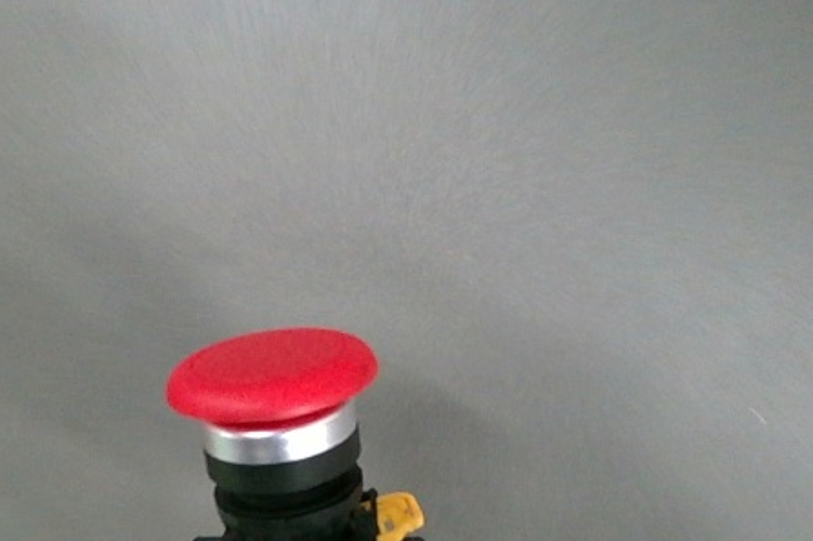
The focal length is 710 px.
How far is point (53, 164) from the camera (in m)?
0.210
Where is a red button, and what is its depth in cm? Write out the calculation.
Position in the image: (268, 377)
Edge pixels: (166, 394), (375, 364)
Span in pixels = √((375 - 166)² + (394 - 364)²) = 211 px
Physical span ≈ 4.0 cm
Depth = focal length · physical span / span in pixels = 710 · 4.0 / 211 = 13.5 cm
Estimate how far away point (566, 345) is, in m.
0.211
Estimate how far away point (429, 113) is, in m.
0.199
